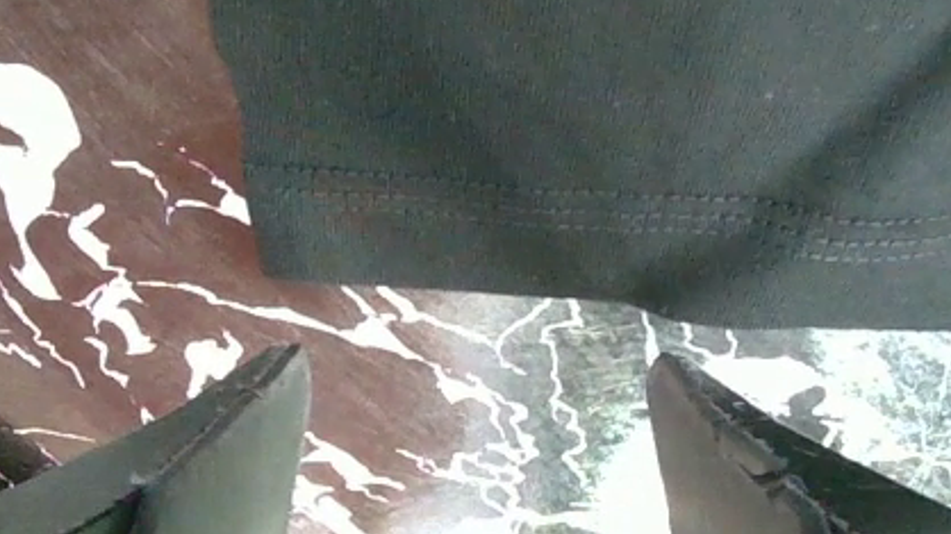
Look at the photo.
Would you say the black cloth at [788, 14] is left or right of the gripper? Right
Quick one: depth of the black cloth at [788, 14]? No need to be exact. 119 mm
